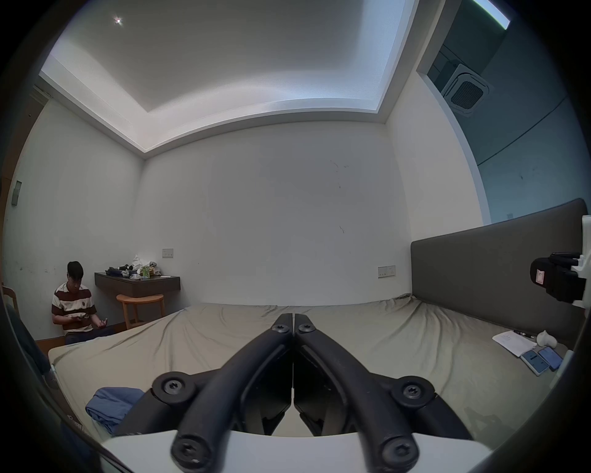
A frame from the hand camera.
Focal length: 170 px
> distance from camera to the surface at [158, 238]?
Close to 5.3 feet.
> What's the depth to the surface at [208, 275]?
It's roughly 5.0 feet from the lens.
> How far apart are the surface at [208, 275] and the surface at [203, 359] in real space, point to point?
About 3.6 feet.
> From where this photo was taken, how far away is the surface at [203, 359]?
Its depth is about 1.8 feet.
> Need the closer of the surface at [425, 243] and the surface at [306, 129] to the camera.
the surface at [425, 243]
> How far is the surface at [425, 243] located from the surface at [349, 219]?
Roughly 2.3 feet.
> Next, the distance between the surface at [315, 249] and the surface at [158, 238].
It's about 5.8 feet.
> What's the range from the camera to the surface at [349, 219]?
Its depth is about 4.9 feet.
